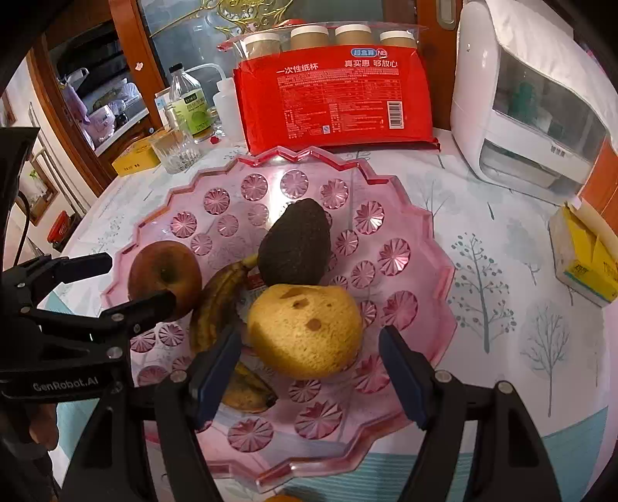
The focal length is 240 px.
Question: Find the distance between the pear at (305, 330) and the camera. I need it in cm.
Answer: ~11.3 cm.

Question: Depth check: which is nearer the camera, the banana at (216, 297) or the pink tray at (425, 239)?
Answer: The pink tray.

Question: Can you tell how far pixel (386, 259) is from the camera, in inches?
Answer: ~6.8 in.

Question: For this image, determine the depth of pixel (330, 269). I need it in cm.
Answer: ~20.5 cm.

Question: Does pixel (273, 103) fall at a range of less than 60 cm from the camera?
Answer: Yes.

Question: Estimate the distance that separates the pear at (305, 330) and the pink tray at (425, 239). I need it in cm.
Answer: ~10.1 cm.

